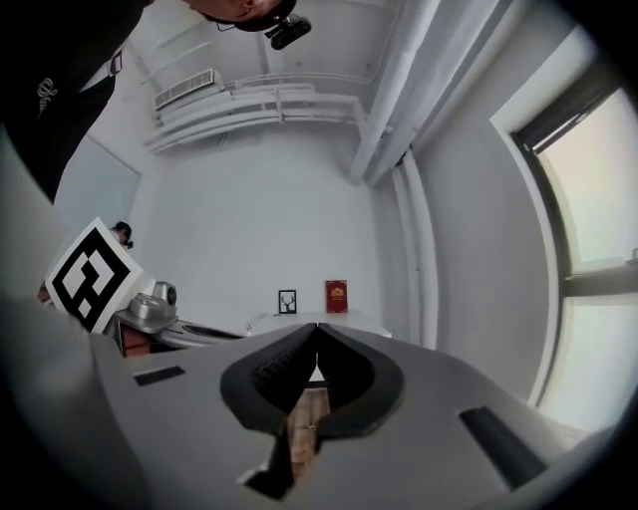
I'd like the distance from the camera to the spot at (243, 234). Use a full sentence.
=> Looking through the camera, the spot at (243, 234) is about 1.31 m away.
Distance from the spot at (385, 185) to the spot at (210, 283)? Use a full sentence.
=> The vector from the spot at (210, 283) to the spot at (385, 185) has a length of 2.00 m.
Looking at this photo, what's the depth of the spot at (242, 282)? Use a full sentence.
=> The photo places the spot at (242, 282) at a depth of 1.24 m.
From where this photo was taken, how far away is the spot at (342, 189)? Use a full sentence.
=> In camera coordinates, the spot at (342, 189) has a depth of 1.42 m.
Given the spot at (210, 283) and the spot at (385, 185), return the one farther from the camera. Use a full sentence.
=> Comparing how far the spot at (210, 283) and the spot at (385, 185) are from the camera, the farther is the spot at (385, 185).
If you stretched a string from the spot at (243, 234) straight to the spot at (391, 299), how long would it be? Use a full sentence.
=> Measured point to point, the spot at (243, 234) and the spot at (391, 299) are 1.48 m apart.
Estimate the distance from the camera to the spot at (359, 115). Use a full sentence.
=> The spot at (359, 115) lies at roughly 1.01 m from the camera.
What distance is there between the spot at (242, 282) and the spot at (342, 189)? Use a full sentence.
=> In the real scene, the spot at (242, 282) and the spot at (342, 189) are separated by 1.28 m, point to point.
